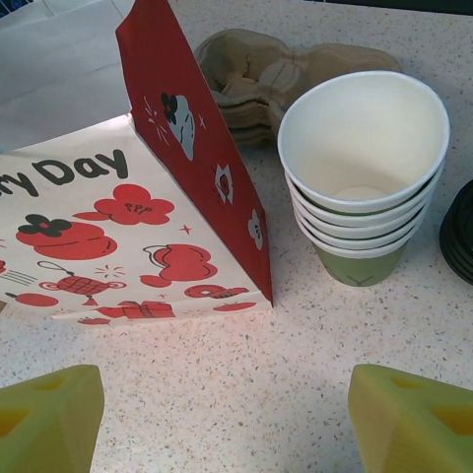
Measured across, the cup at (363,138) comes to 85 millimeters.
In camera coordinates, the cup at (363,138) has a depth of 253 millimeters.
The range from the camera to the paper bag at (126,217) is 207 millimeters.
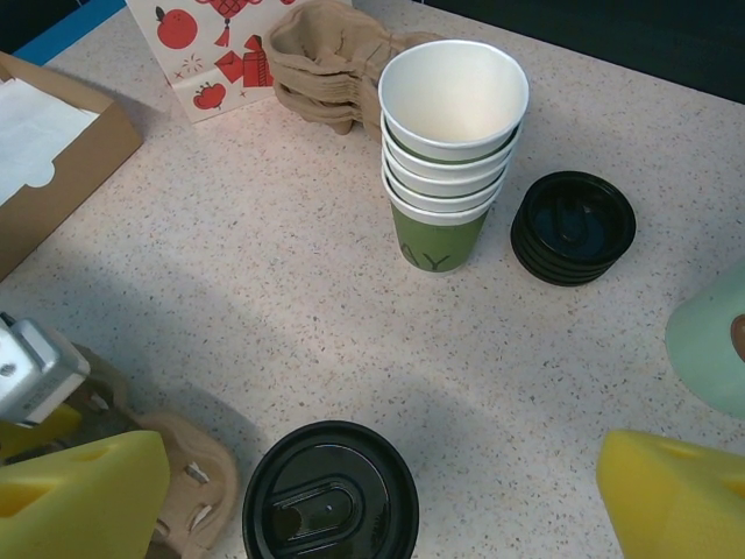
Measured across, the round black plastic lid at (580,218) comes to 88 millimeters.
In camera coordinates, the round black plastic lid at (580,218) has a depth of 383 millimeters.
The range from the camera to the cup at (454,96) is 304 millimeters.
